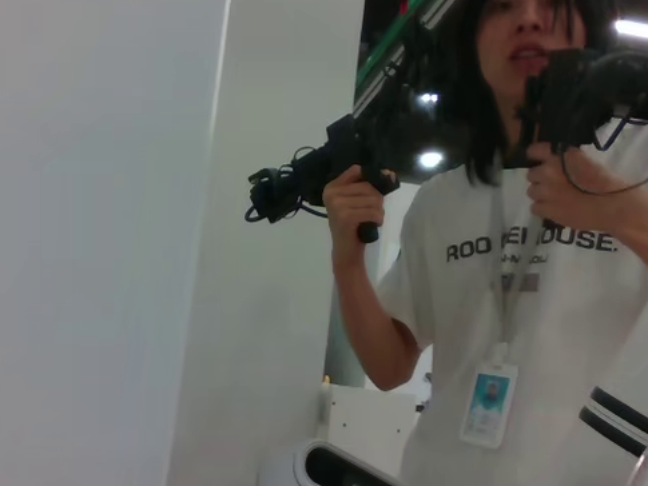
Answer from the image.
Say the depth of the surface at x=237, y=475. Maybe 69 inches.
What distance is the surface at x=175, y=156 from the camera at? 30 inches or so.
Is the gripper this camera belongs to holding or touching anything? No, I can't see it holding or touching anything in this view.
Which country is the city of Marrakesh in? Morocco
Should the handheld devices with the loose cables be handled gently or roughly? Gently
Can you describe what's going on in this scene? Someone with dark hair, wearing a white printed T-shirt and a badge on a lanyard, is holding up a black device in each hand. A large pale panel fills the left side, and bright lights show in the background.
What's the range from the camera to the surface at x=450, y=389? Close to 39 inches.
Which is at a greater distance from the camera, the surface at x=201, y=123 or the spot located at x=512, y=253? I'd go with the spot located at x=512, y=253.
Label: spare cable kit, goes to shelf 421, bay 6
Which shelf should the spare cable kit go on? Shelf 421
